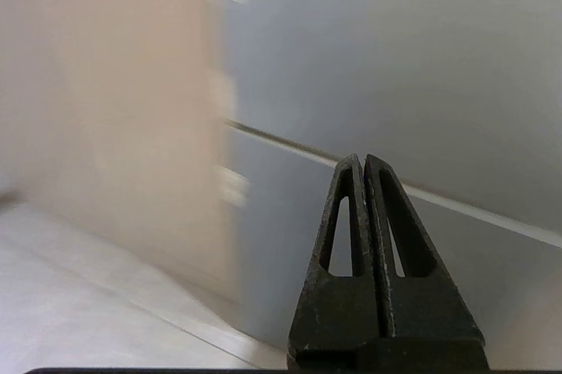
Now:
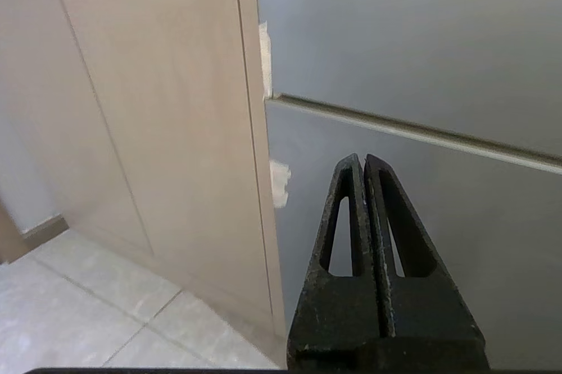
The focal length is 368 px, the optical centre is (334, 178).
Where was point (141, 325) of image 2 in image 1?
[105, 292]
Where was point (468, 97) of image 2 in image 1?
[373, 146]
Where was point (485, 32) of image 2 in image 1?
[383, 108]
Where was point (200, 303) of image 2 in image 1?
[159, 272]
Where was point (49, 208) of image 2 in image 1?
[1, 181]
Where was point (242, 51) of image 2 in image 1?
[205, 76]
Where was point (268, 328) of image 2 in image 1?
[222, 293]
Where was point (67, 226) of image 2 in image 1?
[22, 200]
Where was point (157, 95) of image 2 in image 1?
[124, 98]
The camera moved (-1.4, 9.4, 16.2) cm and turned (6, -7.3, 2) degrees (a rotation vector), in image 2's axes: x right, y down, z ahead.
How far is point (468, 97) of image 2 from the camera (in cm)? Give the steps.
Same point in image 1: (373, 146)
Lens distortion: small
Corrected for the turn = (373, 146) rotated by (-6, 7.3, -2) degrees = (421, 182)
Disparity in y = 182 − 97 = 85 px
Pixels from centre = 182 − 178 = 4 px
Depth = (focal length × move down − pixels from centre × move ahead) ÷ disparity = (368 × 9.4 − 4 × 16.2) ÷ 85 = (3459.2 − 64.8) ÷ 85 = 3394.4 ÷ 85 = 39.9 cm
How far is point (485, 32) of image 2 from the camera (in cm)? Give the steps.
Same point in image 1: (383, 108)
Lens distortion: small
Corrected for the turn = (383, 108) rotated by (-6, 7.3, -2) degrees = (429, 144)
Disparity in y = 144 − 32 = 112 px
Pixels from centre = 144 − 178 = -34 px
Depth = (focal length × move down − pixels from centre × move ahead) ÷ disparity = (368 × 9.4 − (-34) × 16.2) ÷ 112 = (3459.2 − (-550.8)) ÷ 112 = 4010 ÷ 112 = 35.8 cm
